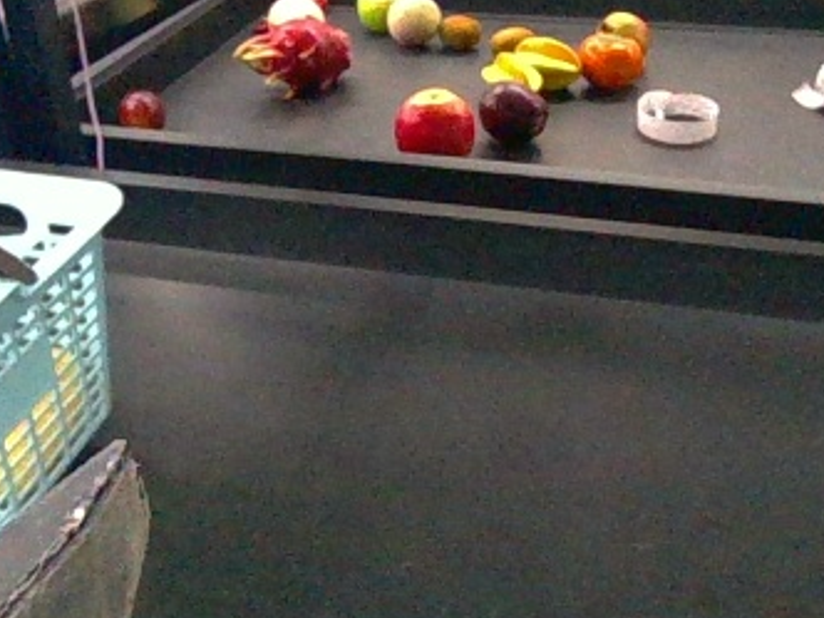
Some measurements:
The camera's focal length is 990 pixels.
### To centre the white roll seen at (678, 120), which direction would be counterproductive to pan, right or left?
Left.

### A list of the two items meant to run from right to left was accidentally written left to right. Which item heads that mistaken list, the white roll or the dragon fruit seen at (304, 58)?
The dragon fruit.

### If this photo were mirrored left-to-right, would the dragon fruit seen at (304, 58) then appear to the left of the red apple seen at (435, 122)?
No.

